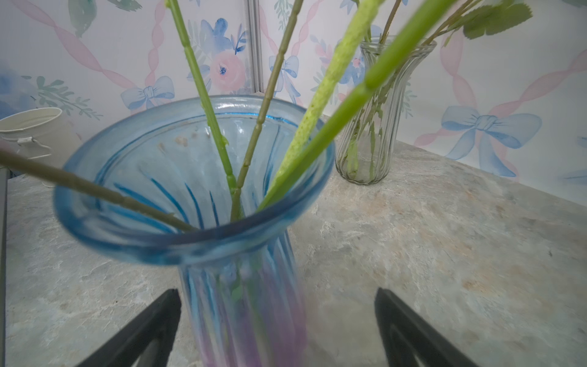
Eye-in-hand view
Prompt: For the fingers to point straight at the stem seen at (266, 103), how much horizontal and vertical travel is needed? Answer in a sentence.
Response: The planar move that aligns the end effector with the stem seen at (266, 103) is 1.0 centimetres to the left and 7.3 centimetres up.

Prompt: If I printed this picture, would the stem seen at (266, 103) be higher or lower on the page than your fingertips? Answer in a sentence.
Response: The stem seen at (266, 103) is higher in the picture.

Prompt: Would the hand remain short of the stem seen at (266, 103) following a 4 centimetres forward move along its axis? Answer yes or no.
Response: Yes

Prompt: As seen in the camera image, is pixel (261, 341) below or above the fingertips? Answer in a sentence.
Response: Pixel (261, 341) appears below the fingertips in the camera image.

